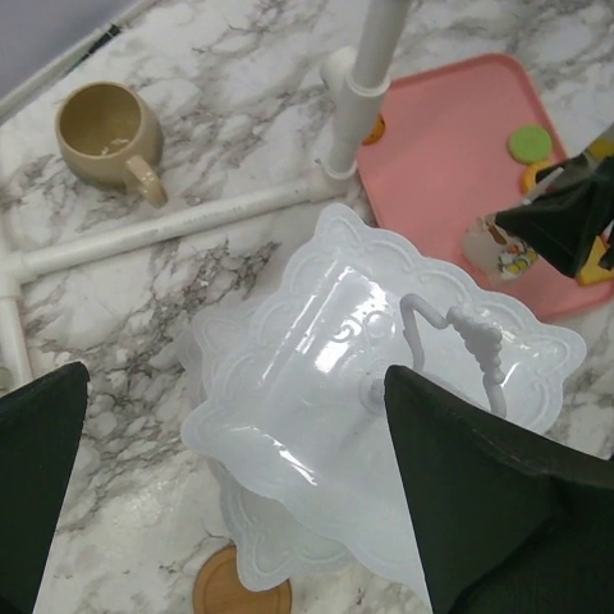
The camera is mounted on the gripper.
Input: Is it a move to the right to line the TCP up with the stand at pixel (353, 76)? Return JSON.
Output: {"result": true}
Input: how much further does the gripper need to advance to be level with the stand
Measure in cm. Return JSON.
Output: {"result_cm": 29.2}
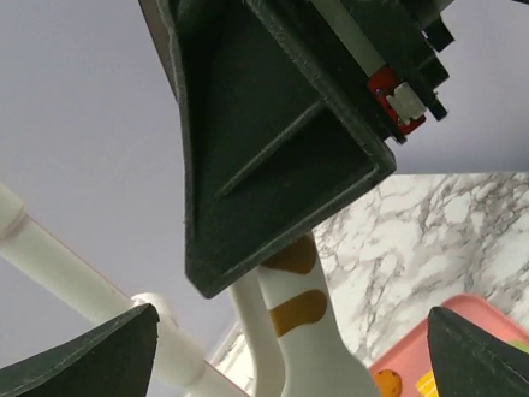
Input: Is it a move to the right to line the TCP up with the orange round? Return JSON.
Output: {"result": true}
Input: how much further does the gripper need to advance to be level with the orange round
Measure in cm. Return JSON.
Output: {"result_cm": 16.2}
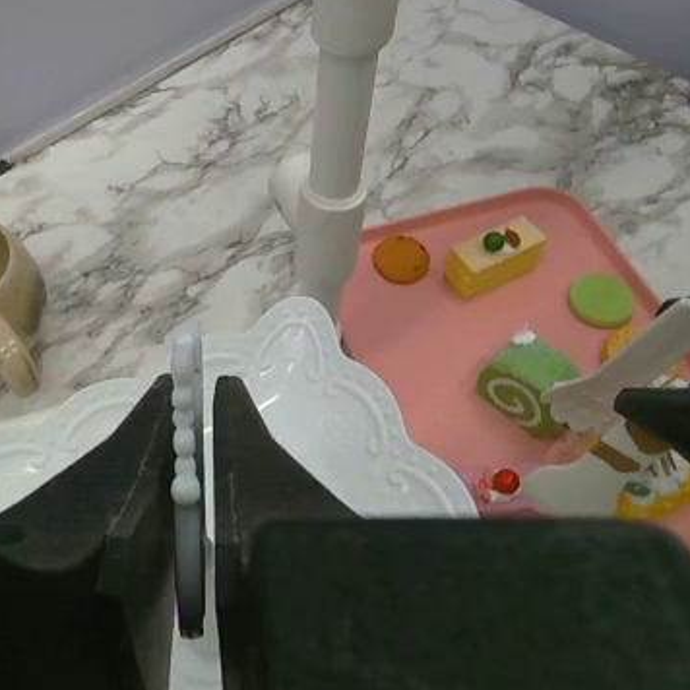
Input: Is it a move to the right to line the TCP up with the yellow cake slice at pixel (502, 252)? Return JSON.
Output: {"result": true}
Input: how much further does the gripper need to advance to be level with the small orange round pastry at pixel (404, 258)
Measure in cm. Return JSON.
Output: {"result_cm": 30.4}
